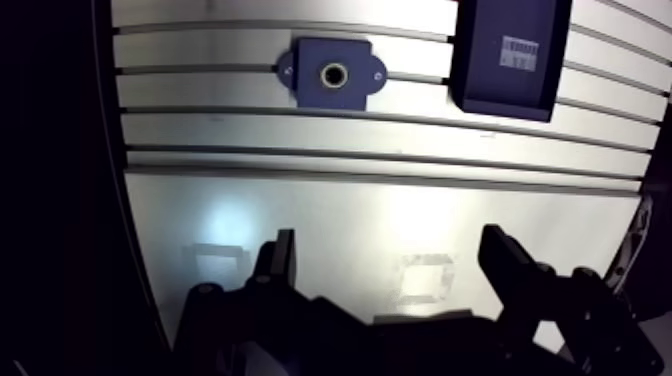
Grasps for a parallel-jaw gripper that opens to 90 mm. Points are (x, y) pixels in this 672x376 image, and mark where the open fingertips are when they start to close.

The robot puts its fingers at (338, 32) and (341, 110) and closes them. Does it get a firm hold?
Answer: Yes

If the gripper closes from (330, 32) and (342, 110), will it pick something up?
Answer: Yes

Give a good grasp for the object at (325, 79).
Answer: [[292, 106], [372, 103]]

